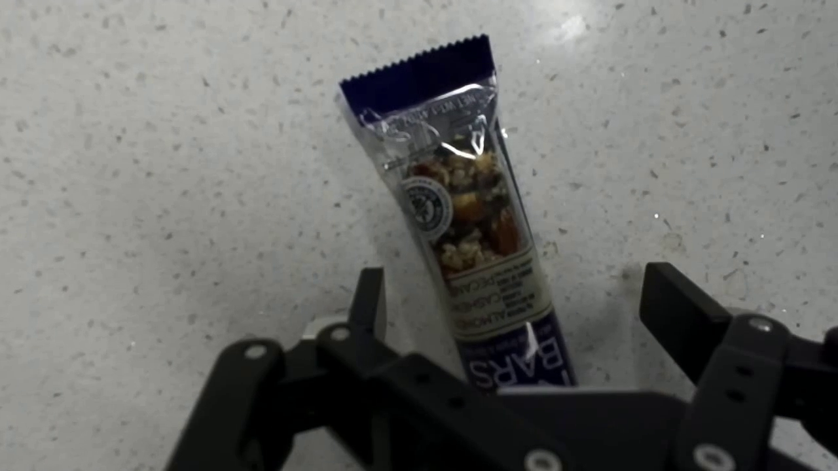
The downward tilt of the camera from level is 78°.
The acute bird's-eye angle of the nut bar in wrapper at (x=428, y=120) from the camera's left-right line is 74°.
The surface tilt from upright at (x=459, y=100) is 79°.
